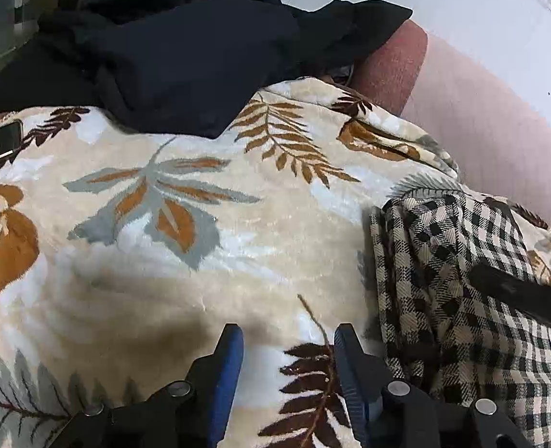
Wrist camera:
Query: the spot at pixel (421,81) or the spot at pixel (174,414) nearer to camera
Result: the spot at pixel (174,414)
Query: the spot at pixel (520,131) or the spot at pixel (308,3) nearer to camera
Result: the spot at pixel (520,131)
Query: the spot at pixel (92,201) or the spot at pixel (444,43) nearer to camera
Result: the spot at pixel (92,201)
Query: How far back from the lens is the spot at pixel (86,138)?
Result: 10.3 inches
